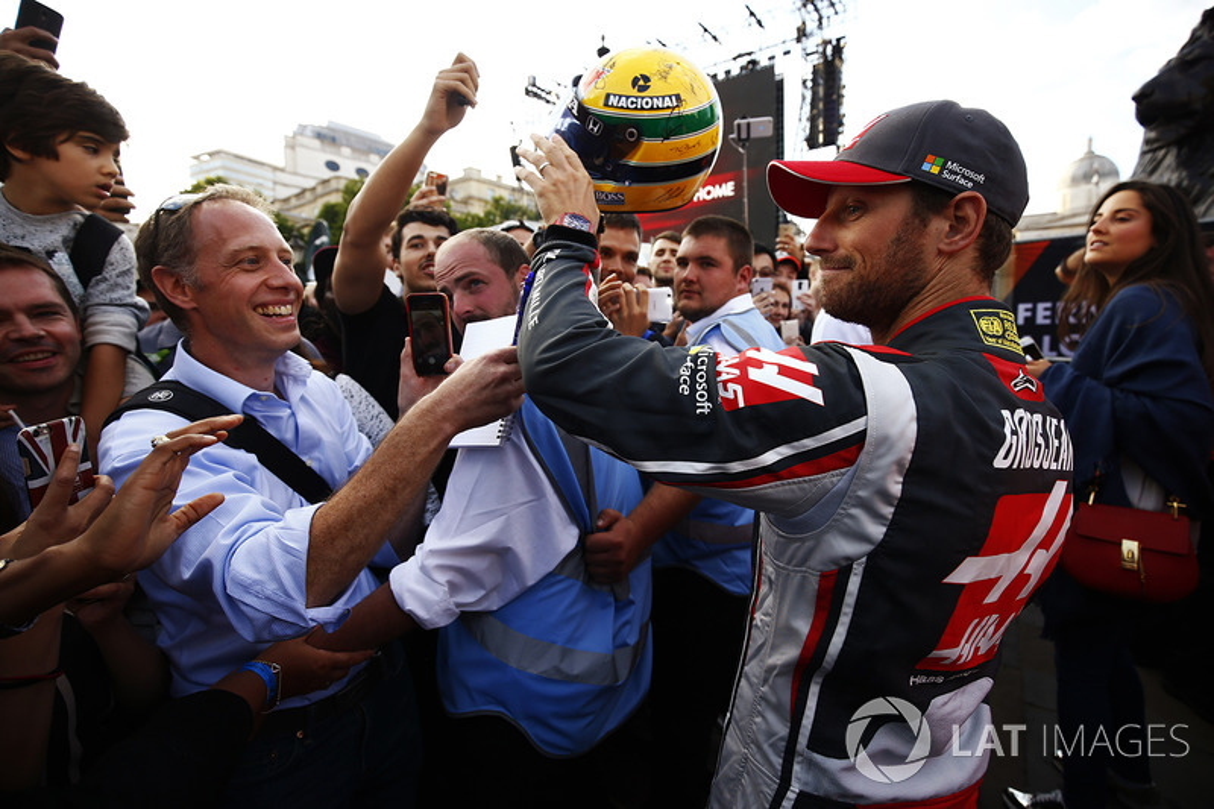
What is the real-world size of the red handbag at (x=1131, y=551) at its longest?
Answer:
approx. 26.4 cm
Whats the length of the black baseball cap at (x=914, y=157)
Answer:
approx. 30.2 cm
Would the helmet with green stripe at (x=644, y=129) make it through a 14 cm-wide passage? Answer yes or no.
Answer:
no
